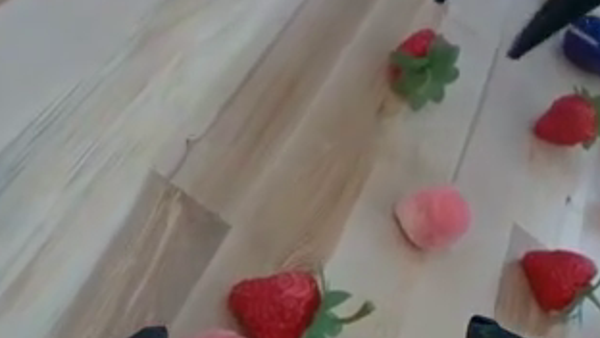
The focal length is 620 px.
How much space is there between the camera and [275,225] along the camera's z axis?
0.270m

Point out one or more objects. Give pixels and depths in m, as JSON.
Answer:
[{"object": "strawberry", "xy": [279, 308], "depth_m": 0.223}]

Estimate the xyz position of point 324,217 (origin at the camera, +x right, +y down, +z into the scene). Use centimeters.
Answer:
(1.1, 2.3, 28.7)

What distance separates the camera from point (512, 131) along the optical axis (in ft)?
1.313

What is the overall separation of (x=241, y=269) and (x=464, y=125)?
0.188 metres

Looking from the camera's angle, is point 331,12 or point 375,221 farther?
point 331,12

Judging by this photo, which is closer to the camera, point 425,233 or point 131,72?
point 131,72

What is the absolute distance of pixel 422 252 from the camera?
12.05 inches

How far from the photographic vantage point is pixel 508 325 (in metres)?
0.309

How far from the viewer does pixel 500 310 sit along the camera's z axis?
0.312m

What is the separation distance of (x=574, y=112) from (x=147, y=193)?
0.277 meters

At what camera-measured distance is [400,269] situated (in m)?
0.293

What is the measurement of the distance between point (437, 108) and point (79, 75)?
0.675ft

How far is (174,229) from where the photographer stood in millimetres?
244

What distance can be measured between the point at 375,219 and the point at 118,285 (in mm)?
133

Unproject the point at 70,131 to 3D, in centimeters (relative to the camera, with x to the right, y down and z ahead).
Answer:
(-9.1, -1.5, 24.4)

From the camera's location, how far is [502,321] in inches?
12.15

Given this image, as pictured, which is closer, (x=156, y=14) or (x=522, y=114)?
(x=156, y=14)
